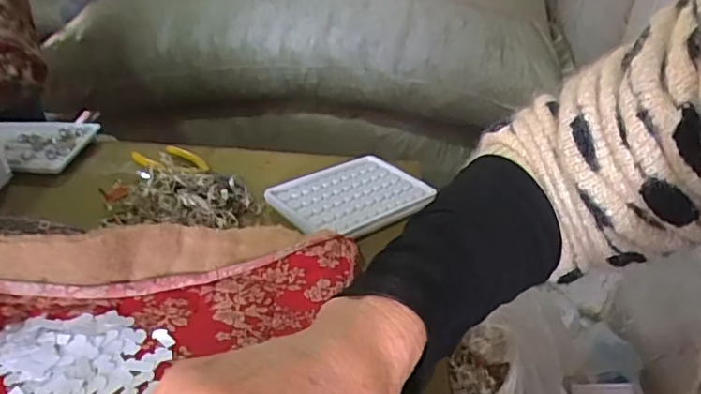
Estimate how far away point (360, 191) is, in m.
0.492
